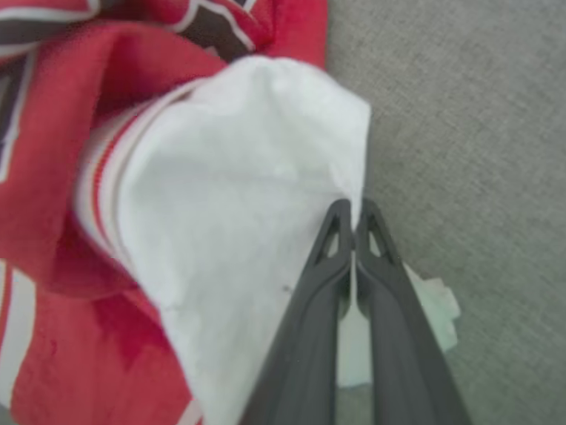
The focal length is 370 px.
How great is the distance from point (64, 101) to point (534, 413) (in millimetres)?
152

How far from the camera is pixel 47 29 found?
0.081 meters

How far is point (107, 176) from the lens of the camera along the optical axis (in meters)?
0.084

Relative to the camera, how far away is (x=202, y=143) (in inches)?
3.27

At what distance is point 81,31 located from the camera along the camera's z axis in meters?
0.085

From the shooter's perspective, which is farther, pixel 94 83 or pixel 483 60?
pixel 483 60

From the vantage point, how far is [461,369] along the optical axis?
0.107 meters

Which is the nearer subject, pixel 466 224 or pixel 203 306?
pixel 203 306

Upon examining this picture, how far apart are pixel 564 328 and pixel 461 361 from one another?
0.035 metres

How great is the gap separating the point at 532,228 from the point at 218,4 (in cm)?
12.1

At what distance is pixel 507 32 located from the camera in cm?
11.5

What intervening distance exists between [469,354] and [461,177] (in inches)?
2.23

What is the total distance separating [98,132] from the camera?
0.093 meters

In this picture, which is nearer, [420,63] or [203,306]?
[203,306]

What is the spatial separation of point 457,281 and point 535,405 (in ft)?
0.147

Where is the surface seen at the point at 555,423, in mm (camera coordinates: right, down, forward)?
(84, 66, 101)

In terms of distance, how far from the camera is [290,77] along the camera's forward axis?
3.35 inches

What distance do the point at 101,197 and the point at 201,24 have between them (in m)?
0.057

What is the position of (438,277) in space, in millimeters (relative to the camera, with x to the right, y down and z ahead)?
(49, 21, 111)

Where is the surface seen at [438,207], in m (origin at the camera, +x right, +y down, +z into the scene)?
(0.051, -0.002, 0.113)

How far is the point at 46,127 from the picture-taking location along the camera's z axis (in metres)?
0.083
